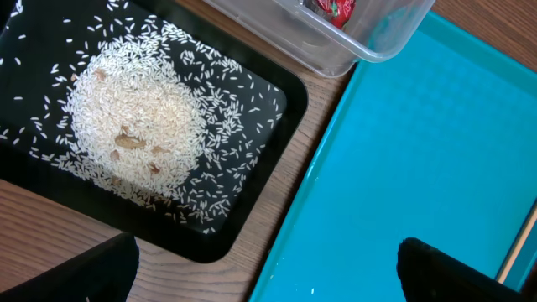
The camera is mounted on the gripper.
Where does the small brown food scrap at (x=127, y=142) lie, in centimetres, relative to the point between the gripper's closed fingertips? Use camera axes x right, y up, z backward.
(-13.1, 4.3, -15.7)
